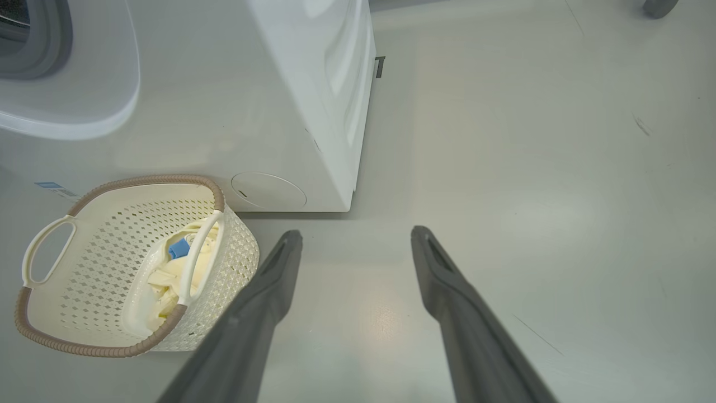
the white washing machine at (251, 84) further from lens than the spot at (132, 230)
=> nope
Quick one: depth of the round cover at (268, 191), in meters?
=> 0.394 m, roughly.
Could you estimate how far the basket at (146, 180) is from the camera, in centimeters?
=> The depth is 39.0 cm.
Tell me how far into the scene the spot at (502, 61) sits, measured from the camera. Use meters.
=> Looks like 0.547 m.
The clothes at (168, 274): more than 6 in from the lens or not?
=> yep
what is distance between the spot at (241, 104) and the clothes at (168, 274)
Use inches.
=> I get 10.5 in.
